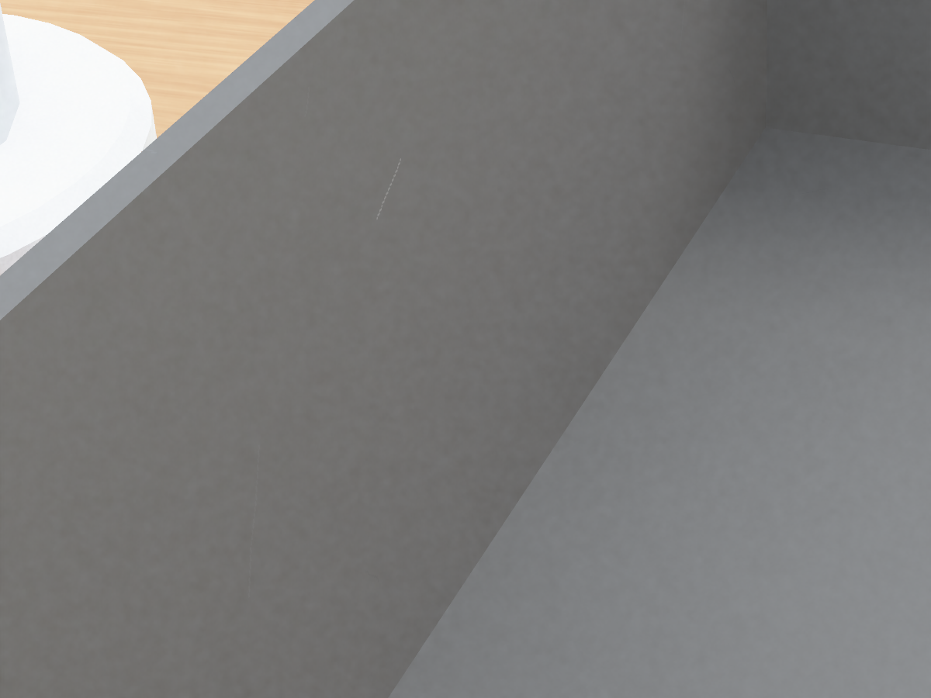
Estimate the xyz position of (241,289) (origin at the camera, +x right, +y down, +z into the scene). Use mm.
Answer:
(-29, -8, 273)

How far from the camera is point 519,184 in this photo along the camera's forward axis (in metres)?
0.359

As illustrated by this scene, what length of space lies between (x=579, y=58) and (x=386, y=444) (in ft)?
0.291

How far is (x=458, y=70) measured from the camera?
32.6cm

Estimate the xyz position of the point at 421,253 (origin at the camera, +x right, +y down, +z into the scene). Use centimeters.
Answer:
(-0.7, -1.5, 32.5)

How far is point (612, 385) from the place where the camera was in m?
0.415

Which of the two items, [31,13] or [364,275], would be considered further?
[31,13]

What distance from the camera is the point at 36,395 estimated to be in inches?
9.20

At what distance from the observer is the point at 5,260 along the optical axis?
417 mm

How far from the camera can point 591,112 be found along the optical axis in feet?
1.266

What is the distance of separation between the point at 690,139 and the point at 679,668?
140 millimetres

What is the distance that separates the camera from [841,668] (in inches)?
13.48

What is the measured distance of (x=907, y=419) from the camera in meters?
0.399

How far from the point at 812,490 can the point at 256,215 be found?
0.147m

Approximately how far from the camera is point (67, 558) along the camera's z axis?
0.245 metres

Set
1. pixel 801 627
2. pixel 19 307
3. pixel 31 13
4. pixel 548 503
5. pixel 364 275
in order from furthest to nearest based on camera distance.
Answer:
pixel 31 13 → pixel 548 503 → pixel 801 627 → pixel 364 275 → pixel 19 307

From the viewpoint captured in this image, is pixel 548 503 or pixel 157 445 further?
pixel 548 503

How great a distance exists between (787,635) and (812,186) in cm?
15.3

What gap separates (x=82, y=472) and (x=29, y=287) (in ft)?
0.086

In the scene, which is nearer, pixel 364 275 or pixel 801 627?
pixel 364 275

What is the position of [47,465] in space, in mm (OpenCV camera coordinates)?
(-47, 13, 238)

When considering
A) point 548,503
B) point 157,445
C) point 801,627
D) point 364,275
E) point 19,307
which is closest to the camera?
point 19,307

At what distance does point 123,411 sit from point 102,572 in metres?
0.020
